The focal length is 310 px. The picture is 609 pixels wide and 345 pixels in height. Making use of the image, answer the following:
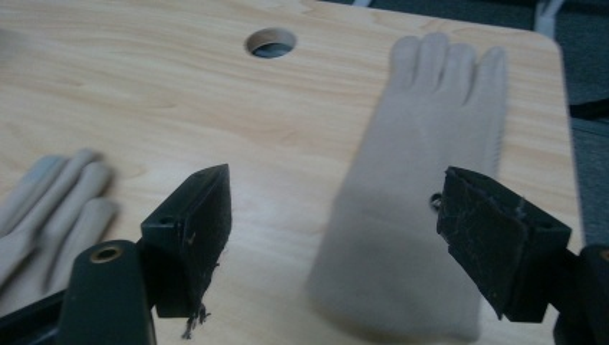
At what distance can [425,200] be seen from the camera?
0.594ft

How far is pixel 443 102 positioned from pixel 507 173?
0.208 ft

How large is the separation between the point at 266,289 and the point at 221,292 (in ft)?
0.080

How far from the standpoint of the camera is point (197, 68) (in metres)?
0.284

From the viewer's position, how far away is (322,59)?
28.0 cm

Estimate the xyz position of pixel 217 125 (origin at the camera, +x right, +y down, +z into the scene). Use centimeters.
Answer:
(-6.7, -3.6, 24.2)

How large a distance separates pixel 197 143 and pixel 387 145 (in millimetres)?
137

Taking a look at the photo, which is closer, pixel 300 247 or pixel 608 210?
pixel 300 247

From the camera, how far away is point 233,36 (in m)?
0.309

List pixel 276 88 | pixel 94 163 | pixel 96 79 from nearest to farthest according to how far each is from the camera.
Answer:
pixel 94 163
pixel 276 88
pixel 96 79

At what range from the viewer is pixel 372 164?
0.199m

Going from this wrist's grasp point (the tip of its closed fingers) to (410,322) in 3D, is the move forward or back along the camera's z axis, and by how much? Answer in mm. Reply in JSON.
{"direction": "forward", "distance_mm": 37}

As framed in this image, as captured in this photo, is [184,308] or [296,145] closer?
[184,308]

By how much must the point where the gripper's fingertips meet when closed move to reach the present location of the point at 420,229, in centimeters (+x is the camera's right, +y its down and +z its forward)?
(5.5, 2.5, 6.0)

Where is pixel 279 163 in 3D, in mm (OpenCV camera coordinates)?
(-17, -6, 218)

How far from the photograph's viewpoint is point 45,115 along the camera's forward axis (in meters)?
0.260

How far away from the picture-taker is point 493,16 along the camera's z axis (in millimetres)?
1359

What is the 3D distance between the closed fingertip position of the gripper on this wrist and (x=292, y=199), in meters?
0.091

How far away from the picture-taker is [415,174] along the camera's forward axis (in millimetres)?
191

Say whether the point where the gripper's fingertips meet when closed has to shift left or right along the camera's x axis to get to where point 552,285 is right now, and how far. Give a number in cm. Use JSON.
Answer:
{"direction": "right", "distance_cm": 4.7}

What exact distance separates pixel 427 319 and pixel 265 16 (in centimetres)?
31.0

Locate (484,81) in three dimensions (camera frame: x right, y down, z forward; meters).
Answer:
(0.132, -0.066, 0.227)

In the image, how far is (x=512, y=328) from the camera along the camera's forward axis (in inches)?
6.04

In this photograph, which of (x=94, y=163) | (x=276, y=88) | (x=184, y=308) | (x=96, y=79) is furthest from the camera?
(x=96, y=79)

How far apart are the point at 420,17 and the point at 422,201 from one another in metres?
0.219

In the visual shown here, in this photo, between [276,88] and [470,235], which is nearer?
[470,235]

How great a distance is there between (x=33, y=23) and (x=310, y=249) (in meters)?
0.402
